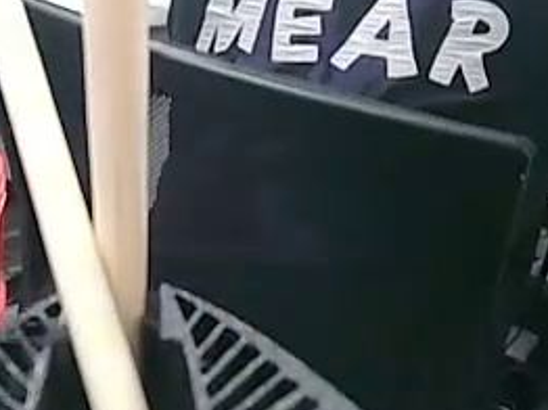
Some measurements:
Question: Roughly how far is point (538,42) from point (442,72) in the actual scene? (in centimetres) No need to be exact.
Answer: About 7 cm

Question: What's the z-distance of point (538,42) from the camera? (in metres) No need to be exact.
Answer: About 0.75 m

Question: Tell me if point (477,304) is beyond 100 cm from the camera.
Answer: No

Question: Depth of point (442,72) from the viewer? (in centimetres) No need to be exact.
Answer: About 76 cm

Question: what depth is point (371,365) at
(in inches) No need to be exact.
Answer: About 26 in

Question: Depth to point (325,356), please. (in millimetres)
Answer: About 660 mm

